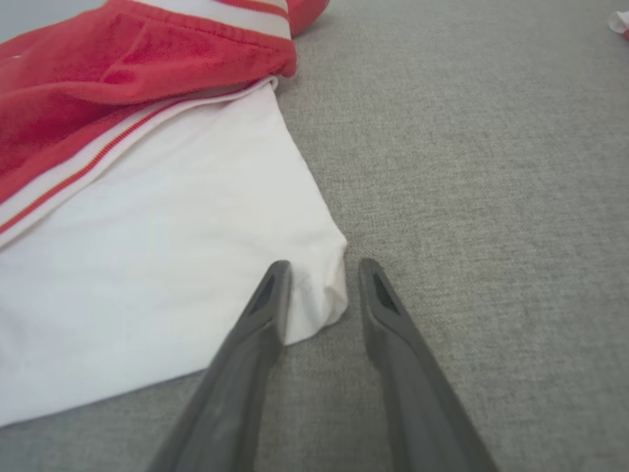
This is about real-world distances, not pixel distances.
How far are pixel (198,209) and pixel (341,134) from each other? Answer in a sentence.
distance from pixel (198,209) to pixel (341,134) is roughly 6.7 centimeters
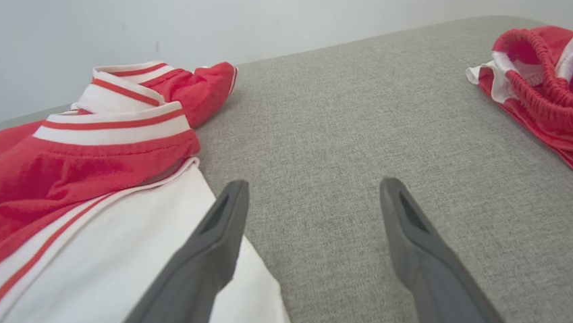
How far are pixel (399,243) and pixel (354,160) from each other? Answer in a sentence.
distance from pixel (399,243) to pixel (354,160) is roughly 10.8 centimeters
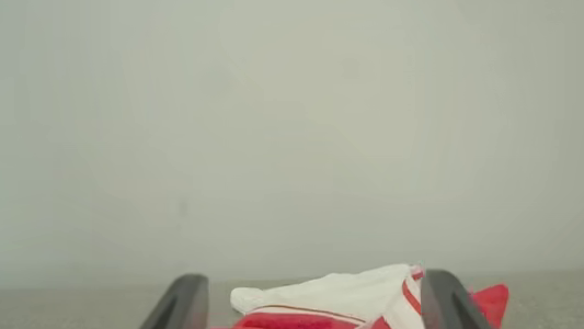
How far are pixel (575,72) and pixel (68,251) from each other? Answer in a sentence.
distance from pixel (575,72) to pixel (68,251) is roughly 50.9 centimeters
